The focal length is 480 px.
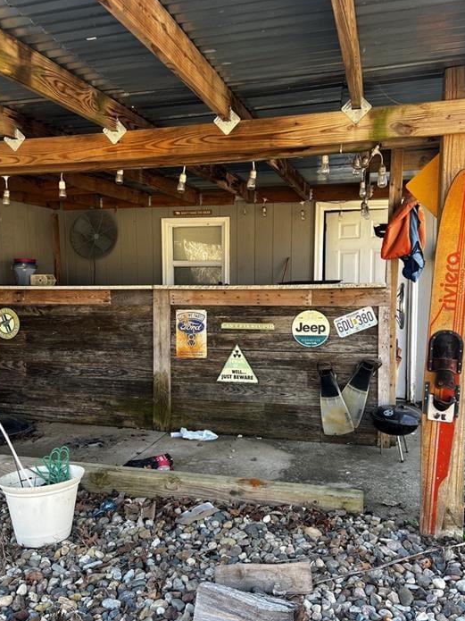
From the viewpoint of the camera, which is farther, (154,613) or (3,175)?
(3,175)

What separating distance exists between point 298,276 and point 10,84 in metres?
3.63

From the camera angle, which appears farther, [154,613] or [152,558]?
[152,558]

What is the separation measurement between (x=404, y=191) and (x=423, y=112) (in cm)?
262

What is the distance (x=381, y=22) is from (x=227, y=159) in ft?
3.79

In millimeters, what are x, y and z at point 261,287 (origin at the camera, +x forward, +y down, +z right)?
(4060, -195, 241)

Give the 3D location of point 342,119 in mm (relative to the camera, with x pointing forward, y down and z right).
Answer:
(2642, -1039, 597)

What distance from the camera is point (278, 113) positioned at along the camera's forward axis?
3238 millimetres

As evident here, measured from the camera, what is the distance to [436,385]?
2.49 metres

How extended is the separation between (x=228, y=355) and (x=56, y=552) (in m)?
2.13

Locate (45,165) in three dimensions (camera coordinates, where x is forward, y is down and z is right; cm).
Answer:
(320, -96, -124)

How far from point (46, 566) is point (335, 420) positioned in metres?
2.38

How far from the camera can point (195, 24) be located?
2085 millimetres

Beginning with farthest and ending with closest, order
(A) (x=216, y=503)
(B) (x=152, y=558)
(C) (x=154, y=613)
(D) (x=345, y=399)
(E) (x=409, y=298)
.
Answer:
(E) (x=409, y=298) → (D) (x=345, y=399) → (A) (x=216, y=503) → (B) (x=152, y=558) → (C) (x=154, y=613)

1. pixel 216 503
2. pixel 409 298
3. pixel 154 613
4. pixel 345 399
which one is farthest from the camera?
pixel 409 298

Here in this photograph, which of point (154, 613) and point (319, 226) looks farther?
point (319, 226)

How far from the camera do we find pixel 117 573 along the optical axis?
229 centimetres

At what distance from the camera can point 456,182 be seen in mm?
2444

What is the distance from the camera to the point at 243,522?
2744mm

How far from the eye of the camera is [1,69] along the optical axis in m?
2.19

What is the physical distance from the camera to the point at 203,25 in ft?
6.87

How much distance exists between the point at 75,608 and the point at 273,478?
1560 mm

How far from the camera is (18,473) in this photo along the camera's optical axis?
8.72ft
